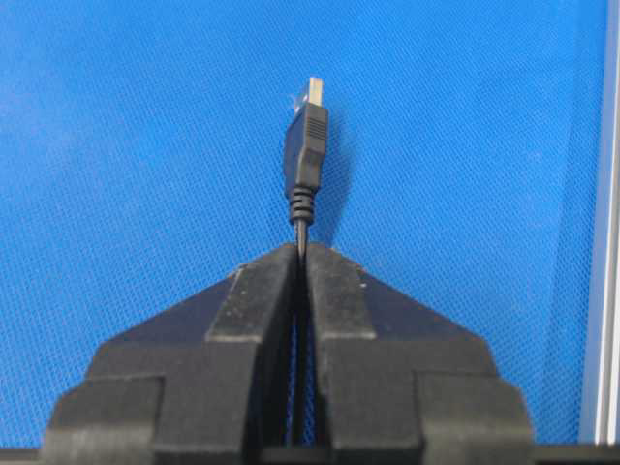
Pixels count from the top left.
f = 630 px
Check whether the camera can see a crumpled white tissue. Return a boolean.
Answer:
False
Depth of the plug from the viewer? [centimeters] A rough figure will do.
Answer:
15 centimeters
